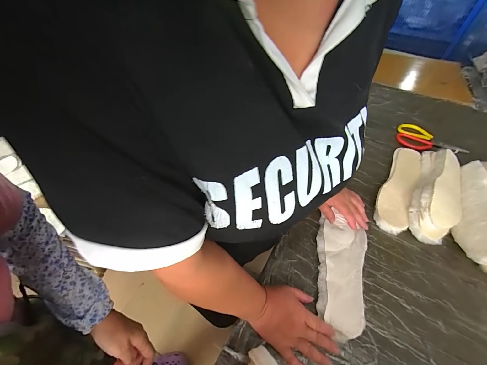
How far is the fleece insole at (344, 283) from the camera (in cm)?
46.6
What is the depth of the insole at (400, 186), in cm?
59.0
